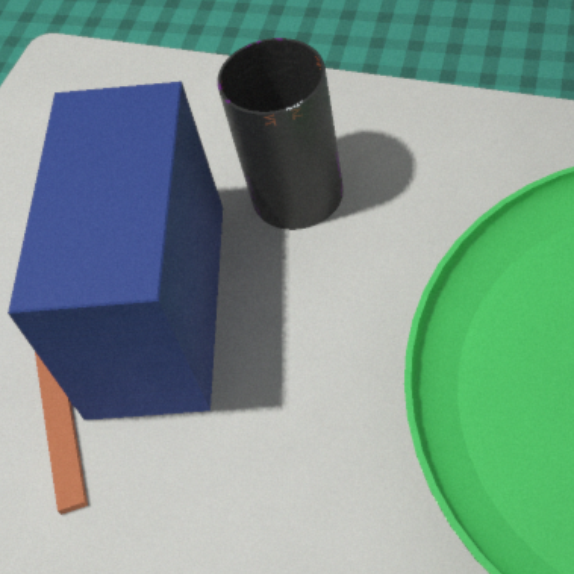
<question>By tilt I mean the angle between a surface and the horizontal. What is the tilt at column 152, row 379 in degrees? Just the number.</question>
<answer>90</answer>
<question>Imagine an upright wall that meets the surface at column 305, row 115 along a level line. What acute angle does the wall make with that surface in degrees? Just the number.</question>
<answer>0</answer>
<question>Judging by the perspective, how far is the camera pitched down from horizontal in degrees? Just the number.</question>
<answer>54</answer>
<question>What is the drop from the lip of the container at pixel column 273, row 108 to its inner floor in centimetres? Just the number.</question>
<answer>8.4</answer>
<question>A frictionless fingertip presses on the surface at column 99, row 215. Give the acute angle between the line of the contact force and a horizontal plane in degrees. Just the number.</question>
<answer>90</answer>
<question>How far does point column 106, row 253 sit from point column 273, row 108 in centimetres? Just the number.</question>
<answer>15.6</answer>
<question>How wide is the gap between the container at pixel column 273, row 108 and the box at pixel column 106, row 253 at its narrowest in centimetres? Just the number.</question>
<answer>1.6</answer>
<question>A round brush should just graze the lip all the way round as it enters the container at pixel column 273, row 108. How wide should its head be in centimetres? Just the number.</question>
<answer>5.1</answer>
